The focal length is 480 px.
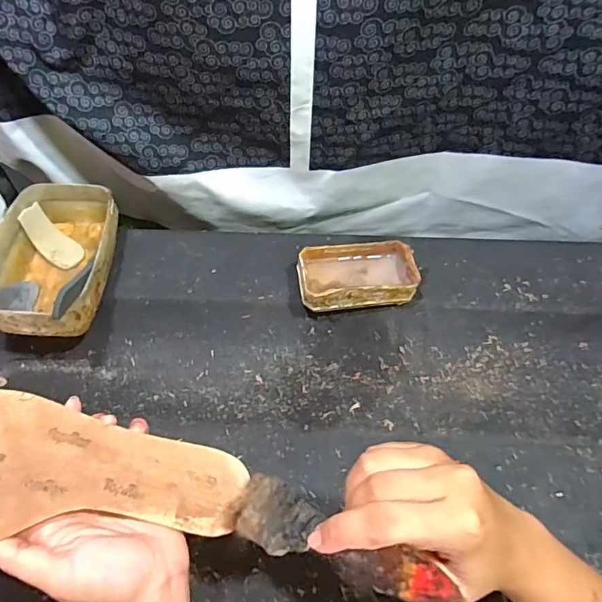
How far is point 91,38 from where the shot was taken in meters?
0.545

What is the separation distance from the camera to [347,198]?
781mm

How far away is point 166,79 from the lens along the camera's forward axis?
1.905ft

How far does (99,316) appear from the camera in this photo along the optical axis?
542mm

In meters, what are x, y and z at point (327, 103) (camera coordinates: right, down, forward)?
(0.034, -0.267, 0.616)

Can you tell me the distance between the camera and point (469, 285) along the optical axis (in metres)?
0.574

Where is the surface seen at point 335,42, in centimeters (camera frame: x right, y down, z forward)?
(4.0, -31.1, 54.4)

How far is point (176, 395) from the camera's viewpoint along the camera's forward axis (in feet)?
1.698

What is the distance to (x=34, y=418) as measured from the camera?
0.992 ft

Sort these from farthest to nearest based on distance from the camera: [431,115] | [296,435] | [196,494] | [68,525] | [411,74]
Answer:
[431,115]
[411,74]
[296,435]
[196,494]
[68,525]

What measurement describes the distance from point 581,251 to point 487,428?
256mm

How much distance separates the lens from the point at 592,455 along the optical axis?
1.596ft

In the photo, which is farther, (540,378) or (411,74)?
(411,74)

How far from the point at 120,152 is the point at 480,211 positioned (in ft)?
1.996

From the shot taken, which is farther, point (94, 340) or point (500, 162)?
point (500, 162)

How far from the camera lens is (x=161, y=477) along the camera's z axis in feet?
1.069

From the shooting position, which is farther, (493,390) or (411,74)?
(411,74)

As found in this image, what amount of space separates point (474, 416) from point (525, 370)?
0.091 metres

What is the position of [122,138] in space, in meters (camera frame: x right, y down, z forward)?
(-0.259, -0.236, 0.642)

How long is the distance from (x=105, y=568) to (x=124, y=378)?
272 mm

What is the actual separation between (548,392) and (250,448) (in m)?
0.316

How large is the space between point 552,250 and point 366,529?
471mm

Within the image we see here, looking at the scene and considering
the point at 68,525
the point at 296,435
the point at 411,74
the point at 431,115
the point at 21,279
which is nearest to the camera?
the point at 68,525
